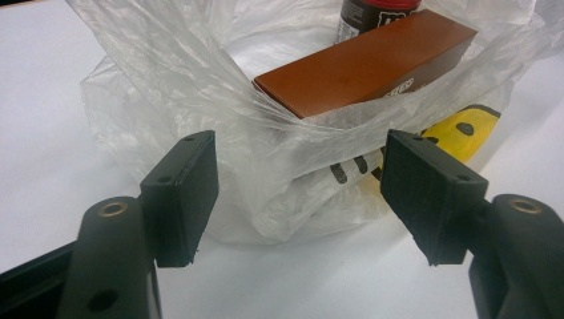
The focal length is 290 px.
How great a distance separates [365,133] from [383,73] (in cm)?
5.7

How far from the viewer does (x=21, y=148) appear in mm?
191

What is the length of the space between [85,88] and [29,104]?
9.6 centimetres

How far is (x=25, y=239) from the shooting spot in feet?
0.498

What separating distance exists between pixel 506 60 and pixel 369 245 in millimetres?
159

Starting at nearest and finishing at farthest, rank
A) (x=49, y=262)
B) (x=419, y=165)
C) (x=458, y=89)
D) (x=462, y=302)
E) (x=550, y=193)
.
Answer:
(x=49, y=262) → (x=419, y=165) → (x=462, y=302) → (x=458, y=89) → (x=550, y=193)

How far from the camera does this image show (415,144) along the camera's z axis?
94 millimetres

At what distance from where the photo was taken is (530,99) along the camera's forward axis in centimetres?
27.1

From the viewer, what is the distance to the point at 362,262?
0.516ft

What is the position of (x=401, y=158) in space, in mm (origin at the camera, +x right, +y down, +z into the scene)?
(39, 0, 95)

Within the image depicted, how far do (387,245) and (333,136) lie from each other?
7.8 centimetres

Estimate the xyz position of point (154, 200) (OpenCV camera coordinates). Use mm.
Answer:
(-32, 10, 73)

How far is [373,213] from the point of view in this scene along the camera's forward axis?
6.42 inches

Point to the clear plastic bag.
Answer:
[200,100]

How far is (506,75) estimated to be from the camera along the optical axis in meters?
0.198

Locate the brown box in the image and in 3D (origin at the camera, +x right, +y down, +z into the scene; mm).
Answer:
(366, 63), at (53, -61, 181)

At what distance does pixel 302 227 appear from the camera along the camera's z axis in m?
0.152

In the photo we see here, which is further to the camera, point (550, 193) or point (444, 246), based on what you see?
point (550, 193)

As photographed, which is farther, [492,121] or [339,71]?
[492,121]
